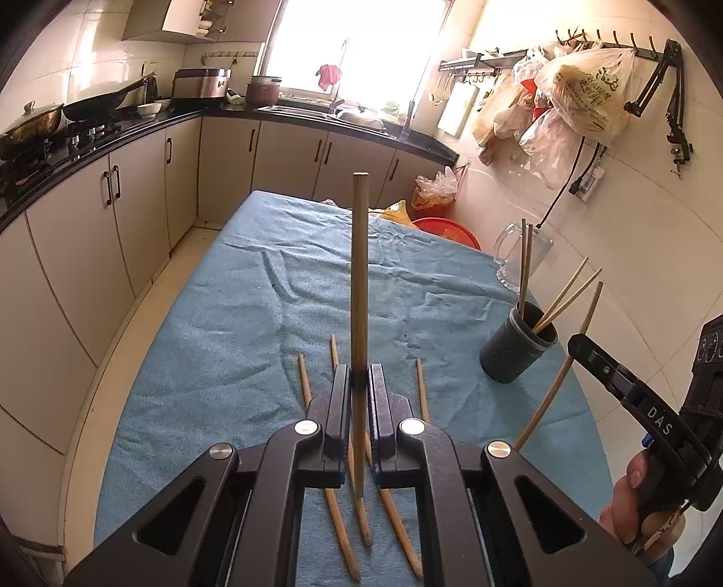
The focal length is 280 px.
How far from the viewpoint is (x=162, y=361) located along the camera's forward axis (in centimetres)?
23.2

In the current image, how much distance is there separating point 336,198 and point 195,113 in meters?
0.955

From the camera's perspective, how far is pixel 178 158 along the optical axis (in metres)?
1.031

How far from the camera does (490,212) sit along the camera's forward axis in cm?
101.0

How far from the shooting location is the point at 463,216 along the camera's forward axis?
47.79 inches

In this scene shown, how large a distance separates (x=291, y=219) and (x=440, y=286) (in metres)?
0.310

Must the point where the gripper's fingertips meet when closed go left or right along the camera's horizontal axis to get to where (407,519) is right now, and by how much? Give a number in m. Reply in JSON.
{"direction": "right", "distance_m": 0.045}

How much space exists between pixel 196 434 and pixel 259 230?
0.352m

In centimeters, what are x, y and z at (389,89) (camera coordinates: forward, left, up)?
(151.7, -21.3, 147.8)

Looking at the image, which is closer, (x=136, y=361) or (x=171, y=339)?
(x=171, y=339)

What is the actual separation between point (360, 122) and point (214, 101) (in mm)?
861

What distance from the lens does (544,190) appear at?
70.9 cm

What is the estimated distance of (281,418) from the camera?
24.1 centimetres

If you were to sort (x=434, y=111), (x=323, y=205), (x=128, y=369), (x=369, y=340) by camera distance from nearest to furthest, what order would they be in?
(x=369, y=340) → (x=323, y=205) → (x=128, y=369) → (x=434, y=111)

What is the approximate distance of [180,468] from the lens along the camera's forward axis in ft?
0.554

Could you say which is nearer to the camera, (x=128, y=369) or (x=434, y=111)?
(x=128, y=369)

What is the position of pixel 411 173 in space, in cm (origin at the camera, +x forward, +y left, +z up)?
(140.5, -28.9, 70.8)

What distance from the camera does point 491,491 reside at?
1.98 inches

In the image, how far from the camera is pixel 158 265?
1151 mm

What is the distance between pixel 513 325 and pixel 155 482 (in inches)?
17.12

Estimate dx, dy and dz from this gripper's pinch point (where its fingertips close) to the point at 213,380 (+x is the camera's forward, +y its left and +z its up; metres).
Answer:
(0.113, 0.146, -0.045)

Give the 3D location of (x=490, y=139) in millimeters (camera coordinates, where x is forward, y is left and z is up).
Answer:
(905, -536, 662)

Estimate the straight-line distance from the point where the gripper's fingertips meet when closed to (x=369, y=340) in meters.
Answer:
0.221

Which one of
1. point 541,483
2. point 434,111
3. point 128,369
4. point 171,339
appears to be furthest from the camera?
point 434,111

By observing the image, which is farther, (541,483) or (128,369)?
(128,369)

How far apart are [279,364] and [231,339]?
62mm

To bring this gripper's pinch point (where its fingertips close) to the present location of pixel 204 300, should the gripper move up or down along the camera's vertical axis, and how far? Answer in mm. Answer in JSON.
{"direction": "up", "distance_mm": 36}
